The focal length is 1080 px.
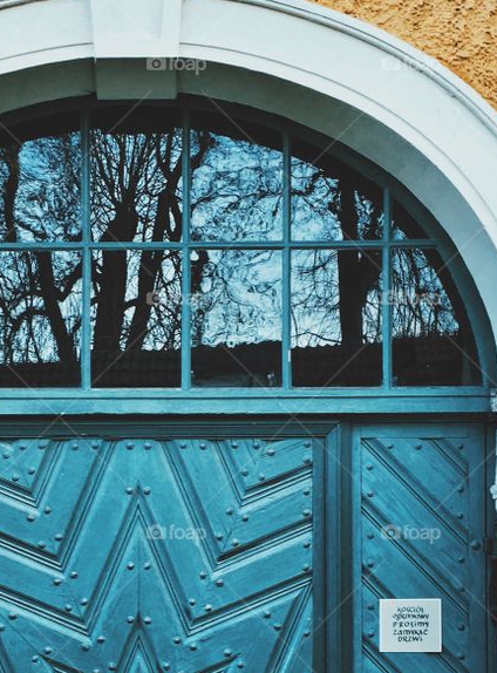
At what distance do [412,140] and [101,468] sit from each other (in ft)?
4.79

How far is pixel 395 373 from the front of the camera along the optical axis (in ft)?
12.4

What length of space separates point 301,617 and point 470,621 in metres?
0.57

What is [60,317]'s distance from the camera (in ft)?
12.2

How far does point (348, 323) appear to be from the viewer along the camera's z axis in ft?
12.5

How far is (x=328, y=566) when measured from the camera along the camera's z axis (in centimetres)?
367

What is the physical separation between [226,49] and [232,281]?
0.75 m

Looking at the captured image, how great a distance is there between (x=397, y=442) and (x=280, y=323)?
0.57 m

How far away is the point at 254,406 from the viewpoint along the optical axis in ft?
12.1

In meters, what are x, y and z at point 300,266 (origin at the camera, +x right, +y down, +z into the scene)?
(0.18, -0.23, 3.83)

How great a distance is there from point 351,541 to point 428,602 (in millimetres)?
331

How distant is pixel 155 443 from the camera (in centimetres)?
367

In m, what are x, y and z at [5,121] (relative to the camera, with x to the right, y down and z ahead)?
(-0.83, -0.73, 3.75)

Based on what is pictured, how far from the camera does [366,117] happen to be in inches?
143

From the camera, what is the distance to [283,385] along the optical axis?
3.74 m

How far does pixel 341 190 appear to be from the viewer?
388 centimetres

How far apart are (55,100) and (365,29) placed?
104 cm

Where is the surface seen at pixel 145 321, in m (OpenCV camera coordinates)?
(-0.35, -0.05, 3.74)
